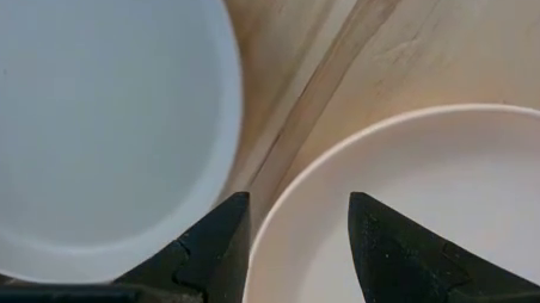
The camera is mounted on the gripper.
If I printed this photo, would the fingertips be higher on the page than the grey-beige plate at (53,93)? no
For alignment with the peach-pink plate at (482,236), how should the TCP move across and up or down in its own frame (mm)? 87 mm to the right; 45 mm down
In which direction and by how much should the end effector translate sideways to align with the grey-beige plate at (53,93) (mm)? 112 mm to the left
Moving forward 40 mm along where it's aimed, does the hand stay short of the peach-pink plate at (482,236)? yes
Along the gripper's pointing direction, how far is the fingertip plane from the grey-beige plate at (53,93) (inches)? around 3.2 in
